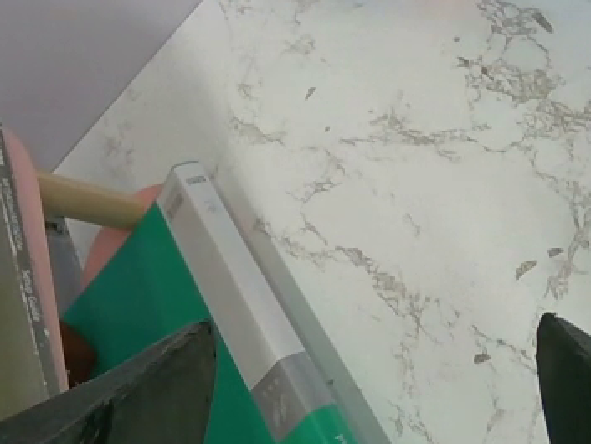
farthest of the spot at pixel (52, 77) and the spot at pixel (34, 227) = spot at pixel (52, 77)
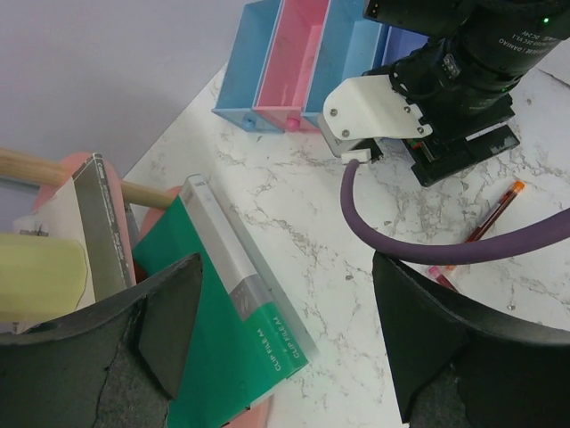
farthest of the spot at pixel (337, 30) and the spot at pixel (471, 389) = spot at pixel (337, 30)
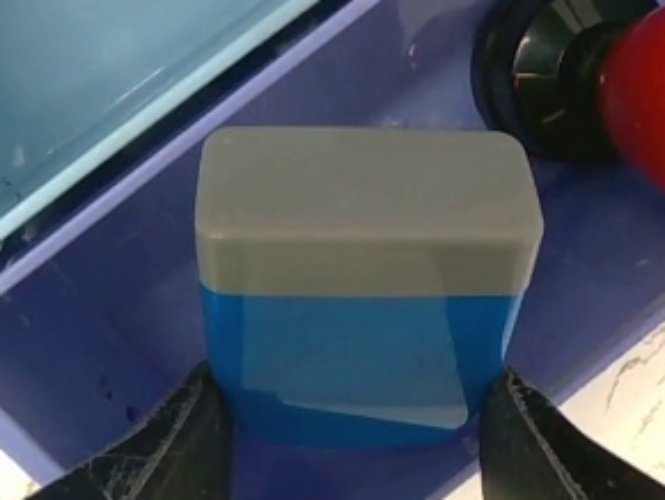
farthest of the spot at pixel (423, 37) and the spot at pixel (299, 239) = spot at pixel (423, 37)
